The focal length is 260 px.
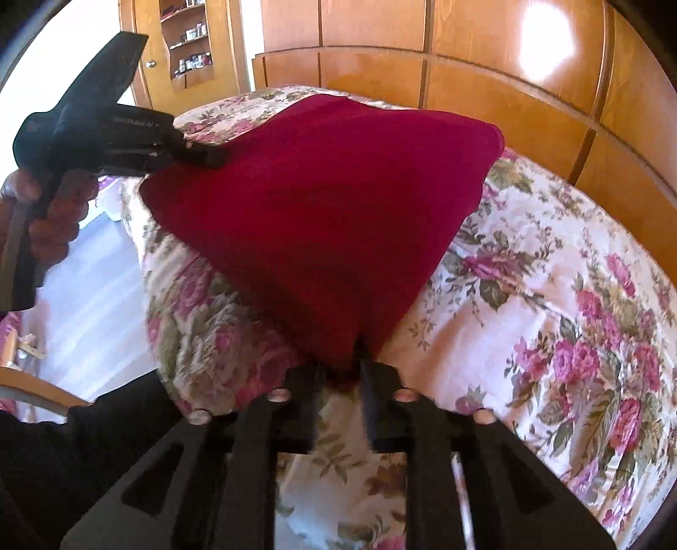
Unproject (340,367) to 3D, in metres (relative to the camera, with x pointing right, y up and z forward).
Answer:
(0.001, -0.039, 0.117)

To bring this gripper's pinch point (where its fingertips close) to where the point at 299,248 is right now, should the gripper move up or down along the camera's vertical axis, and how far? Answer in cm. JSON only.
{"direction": "up", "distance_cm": 5.4}

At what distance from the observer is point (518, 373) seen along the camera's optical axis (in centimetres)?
12.4

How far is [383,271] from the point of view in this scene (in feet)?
0.432

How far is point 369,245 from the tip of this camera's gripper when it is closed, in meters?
0.058

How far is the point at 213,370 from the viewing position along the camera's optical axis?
0.459 ft

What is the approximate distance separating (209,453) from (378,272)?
0.109 m

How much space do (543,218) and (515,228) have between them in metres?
0.062

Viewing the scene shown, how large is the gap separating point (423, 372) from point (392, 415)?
6.7cm

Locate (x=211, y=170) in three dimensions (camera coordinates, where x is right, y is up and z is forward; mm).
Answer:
(-98, 87, 170)

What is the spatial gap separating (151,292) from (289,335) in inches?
6.26

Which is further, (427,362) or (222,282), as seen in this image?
(222,282)

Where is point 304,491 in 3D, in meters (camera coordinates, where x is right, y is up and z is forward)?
(-0.017, -0.101, 0.096)

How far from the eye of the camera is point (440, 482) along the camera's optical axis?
4.1 cm

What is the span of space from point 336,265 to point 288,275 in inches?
0.93

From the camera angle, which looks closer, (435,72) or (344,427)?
(344,427)

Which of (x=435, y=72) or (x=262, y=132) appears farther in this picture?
(x=435, y=72)

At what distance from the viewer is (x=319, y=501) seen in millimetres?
92

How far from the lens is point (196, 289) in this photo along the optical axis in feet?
0.581

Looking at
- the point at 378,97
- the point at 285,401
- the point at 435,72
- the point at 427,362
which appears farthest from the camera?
the point at 378,97

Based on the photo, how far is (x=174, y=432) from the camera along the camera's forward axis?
0.055 m

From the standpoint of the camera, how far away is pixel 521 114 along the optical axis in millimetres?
336

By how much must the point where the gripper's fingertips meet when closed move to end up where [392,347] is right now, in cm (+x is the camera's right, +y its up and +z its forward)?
(2.9, 0.1, 1.2)

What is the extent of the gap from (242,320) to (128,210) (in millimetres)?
477

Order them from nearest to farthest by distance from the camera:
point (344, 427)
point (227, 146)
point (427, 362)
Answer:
1. point (344, 427)
2. point (427, 362)
3. point (227, 146)

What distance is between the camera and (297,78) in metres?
0.713

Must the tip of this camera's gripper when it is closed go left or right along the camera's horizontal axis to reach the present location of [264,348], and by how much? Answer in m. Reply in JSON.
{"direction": "left", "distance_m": 0.043}
